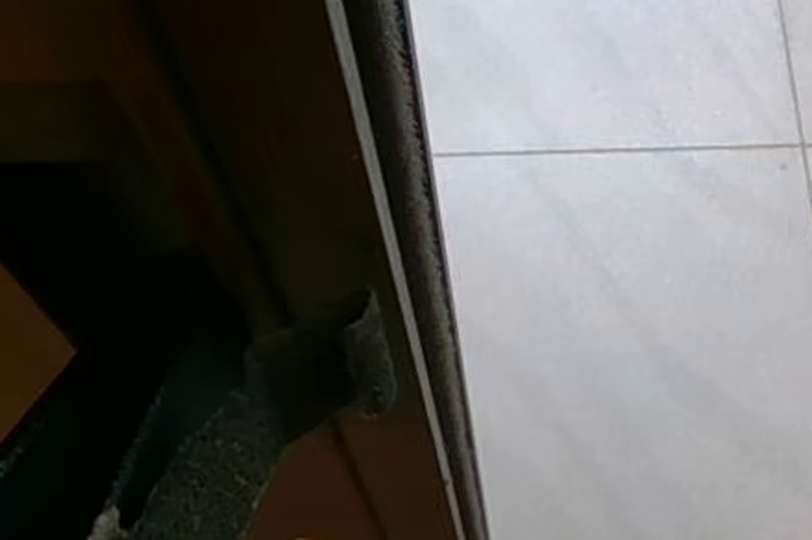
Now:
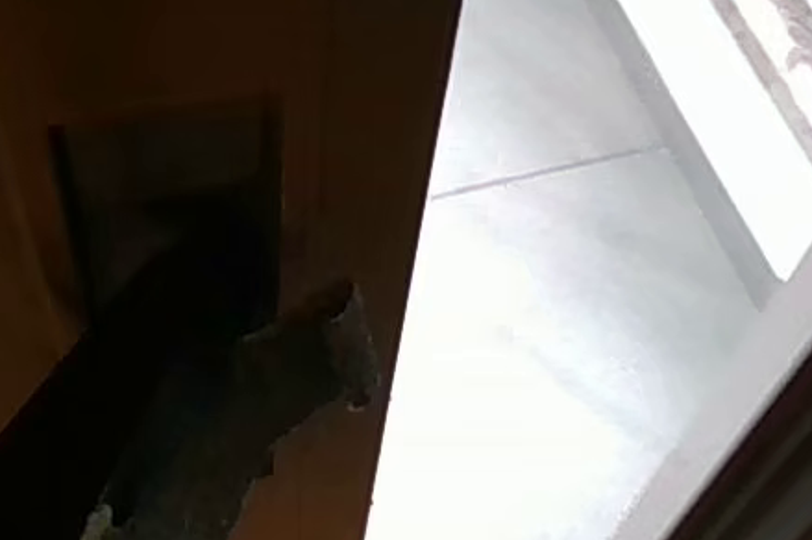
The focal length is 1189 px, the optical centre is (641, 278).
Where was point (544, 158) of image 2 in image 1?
out of view
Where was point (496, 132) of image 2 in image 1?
out of view
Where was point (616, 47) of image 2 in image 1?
out of view
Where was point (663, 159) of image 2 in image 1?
out of view
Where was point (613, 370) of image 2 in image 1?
out of view
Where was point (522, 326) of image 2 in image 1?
out of view
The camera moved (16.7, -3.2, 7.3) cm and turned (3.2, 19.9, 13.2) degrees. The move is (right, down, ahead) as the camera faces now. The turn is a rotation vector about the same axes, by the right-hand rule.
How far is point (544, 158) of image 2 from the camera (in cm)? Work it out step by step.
Match in image 1: out of view, so can't triangulate
Depth by eye ≈ 156.0 cm
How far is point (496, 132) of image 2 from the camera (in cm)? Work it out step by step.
Match in image 1: out of view, so can't triangulate
Depth by eye ≈ 155.7 cm
